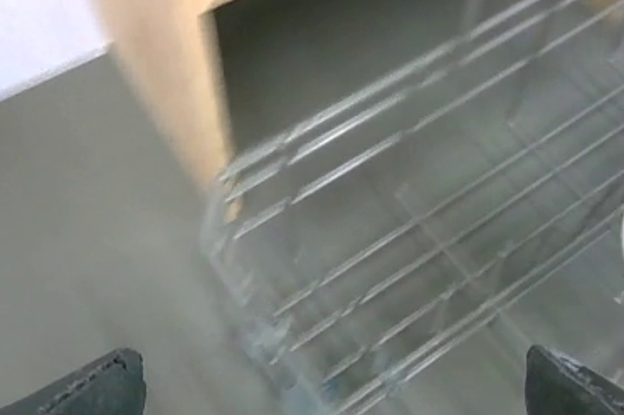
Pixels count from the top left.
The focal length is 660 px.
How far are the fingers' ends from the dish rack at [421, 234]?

about 35.1 cm

